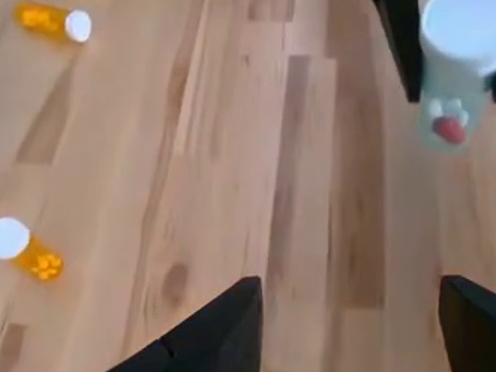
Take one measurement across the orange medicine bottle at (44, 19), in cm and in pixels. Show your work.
Real span ≈ 7.0 cm
Opposite edges: (16, 13), (90, 29)
Apparent span = √((90 − 16)² + (29 − 13)²) = 76 px
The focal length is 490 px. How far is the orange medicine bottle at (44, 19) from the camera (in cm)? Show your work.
Depth = focal length × real span / apparent span = 490 × 7.0 / 76 = 45.1 cm
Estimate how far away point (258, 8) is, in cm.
47.2
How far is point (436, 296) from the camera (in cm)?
36.0
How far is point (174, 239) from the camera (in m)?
0.37
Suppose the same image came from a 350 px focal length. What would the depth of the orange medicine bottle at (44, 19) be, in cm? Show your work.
Depth = focal length × real span / apparent span = 350 × 7.0 / 76 = 32.2 cm
